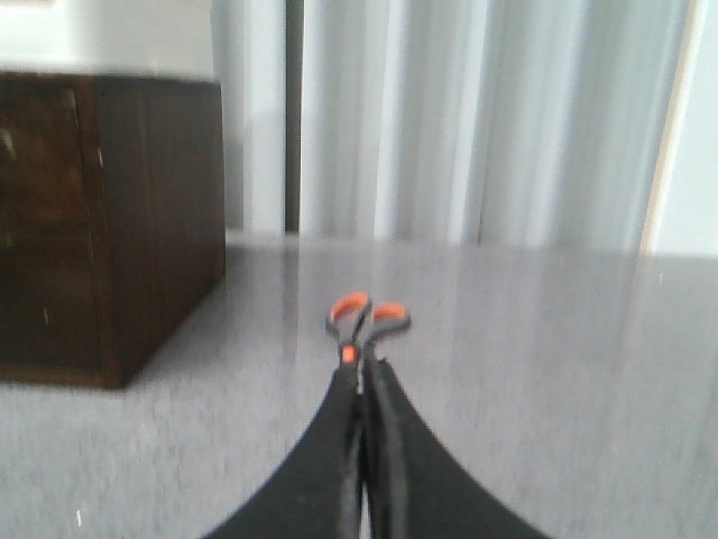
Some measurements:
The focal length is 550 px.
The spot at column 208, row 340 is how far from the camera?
About 477 mm

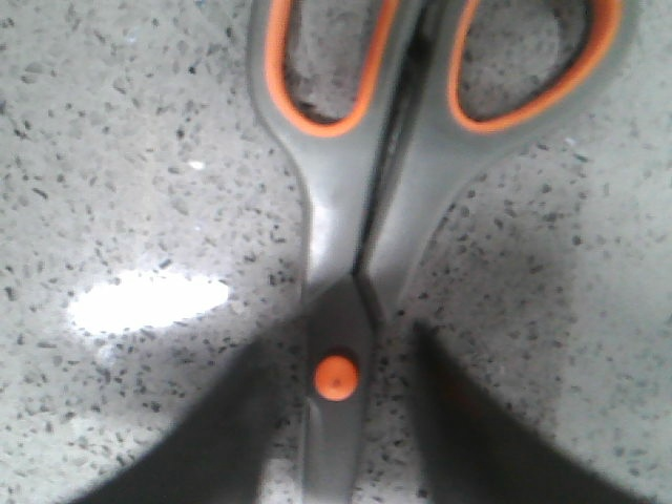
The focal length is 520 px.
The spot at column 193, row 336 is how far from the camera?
About 124 mm

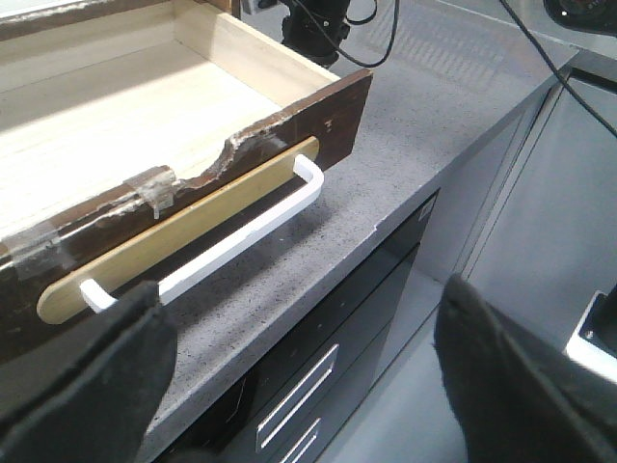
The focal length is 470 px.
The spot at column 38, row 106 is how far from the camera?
About 372 mm

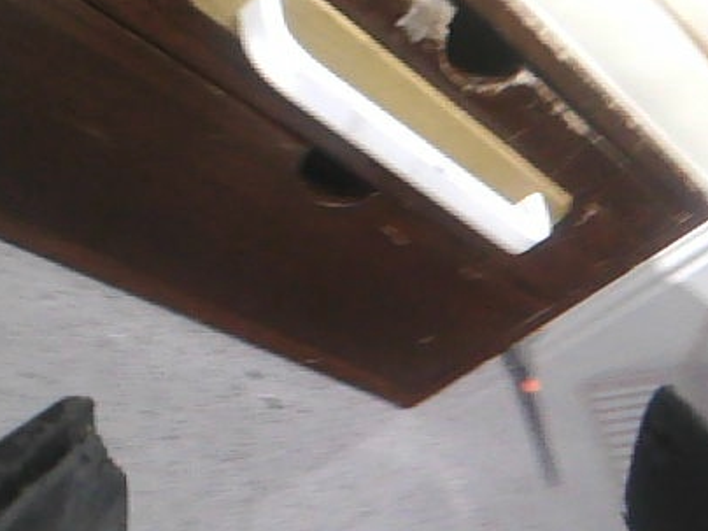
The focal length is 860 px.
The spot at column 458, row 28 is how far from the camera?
About 316 mm

